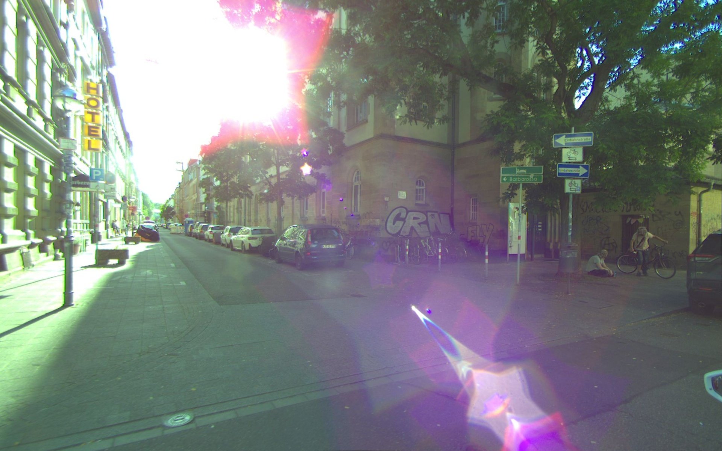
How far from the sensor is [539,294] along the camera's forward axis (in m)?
8.20

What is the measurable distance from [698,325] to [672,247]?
1076 centimetres

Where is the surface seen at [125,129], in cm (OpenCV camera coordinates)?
(-3683, -1458, 5712)

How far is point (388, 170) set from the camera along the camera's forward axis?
15.9 meters

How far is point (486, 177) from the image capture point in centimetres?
1580

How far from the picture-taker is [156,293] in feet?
24.7

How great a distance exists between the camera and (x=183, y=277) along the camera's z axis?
9642 millimetres

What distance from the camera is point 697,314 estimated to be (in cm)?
701

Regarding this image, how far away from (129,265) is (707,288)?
14.2 meters

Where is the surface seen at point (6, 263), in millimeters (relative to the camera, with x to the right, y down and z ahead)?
(-9232, 879, 9558)

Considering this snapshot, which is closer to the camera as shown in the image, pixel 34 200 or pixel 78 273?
pixel 78 273

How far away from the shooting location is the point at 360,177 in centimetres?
1692

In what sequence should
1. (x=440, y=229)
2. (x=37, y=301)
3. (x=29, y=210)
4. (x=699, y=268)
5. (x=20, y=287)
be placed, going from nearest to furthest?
(x=37, y=301)
(x=699, y=268)
(x=20, y=287)
(x=29, y=210)
(x=440, y=229)

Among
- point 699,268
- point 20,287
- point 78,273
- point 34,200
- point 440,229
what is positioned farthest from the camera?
point 440,229

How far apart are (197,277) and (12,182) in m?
5.96

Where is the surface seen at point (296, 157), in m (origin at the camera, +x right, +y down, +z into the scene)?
(-3.47, -3.48, 18.95)

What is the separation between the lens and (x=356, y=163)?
57.0ft

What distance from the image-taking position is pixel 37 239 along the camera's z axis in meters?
13.3

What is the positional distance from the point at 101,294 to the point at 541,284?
985 centimetres

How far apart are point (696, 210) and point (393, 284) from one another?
13.8 meters

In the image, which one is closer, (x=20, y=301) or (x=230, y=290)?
(x=20, y=301)

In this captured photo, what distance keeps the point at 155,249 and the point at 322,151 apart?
9.09m

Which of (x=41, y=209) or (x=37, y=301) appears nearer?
(x=37, y=301)
